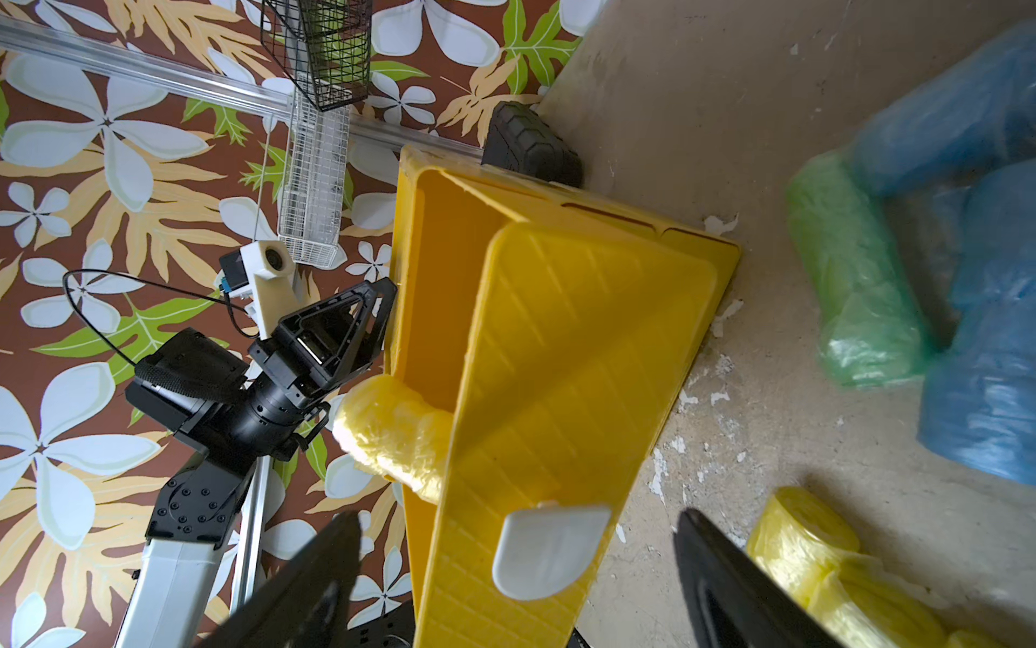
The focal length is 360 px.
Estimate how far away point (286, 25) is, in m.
0.51
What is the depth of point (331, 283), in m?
0.73
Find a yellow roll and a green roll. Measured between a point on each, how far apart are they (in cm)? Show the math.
Yellow roll: pixel (394, 433), depth ≈ 17.7 cm
Green roll: pixel (876, 336), depth ≈ 16.0 cm
Gap across the image ≈ 22.3 cm
Depth gap = 17.7 − 16.0 = 1.7 cm
Straight-line distance = √(gap across the image² + depth gap²) = √(22.3² + 1.7²) = 22.4 cm
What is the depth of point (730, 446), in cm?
25.5
